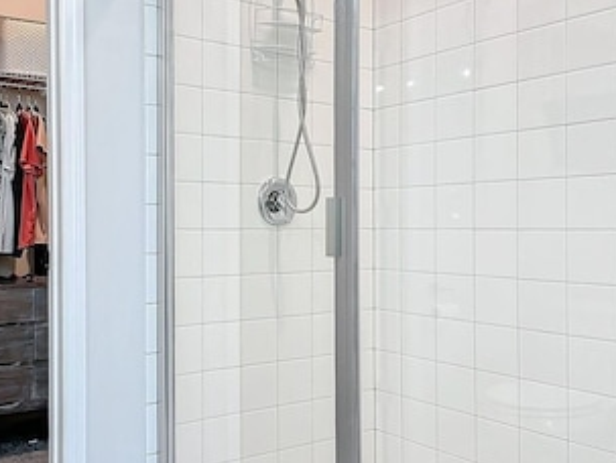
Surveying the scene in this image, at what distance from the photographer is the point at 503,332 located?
2.41 metres

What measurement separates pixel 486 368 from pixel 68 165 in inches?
59.0

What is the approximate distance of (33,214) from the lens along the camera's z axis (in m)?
3.34

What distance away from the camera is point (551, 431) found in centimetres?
226

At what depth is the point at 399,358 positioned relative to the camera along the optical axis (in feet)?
8.91

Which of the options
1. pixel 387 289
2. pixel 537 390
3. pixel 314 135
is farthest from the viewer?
pixel 387 289

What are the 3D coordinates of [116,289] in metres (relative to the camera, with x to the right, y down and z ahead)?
(-0.59, 0.18, 2.14)

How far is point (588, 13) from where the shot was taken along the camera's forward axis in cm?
215

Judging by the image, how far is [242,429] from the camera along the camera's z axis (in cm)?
221

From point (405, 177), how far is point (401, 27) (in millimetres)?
551

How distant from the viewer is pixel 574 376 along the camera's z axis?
7.26 ft

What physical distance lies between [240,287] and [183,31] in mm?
822

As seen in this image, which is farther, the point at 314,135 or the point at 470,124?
the point at 470,124

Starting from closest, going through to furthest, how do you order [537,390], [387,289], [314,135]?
[314,135], [537,390], [387,289]

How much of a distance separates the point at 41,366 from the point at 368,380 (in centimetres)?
166

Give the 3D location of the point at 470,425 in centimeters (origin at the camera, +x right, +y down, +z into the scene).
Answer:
(53, 65, 249)

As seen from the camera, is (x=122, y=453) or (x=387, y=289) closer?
(x=122, y=453)

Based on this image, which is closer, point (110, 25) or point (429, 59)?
point (110, 25)

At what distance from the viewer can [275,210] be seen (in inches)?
82.5

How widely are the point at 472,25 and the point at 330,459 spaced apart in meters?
1.50

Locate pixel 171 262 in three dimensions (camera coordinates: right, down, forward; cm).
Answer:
(-43, 10, 221)

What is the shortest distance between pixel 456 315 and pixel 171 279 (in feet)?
3.27

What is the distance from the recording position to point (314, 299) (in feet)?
6.28
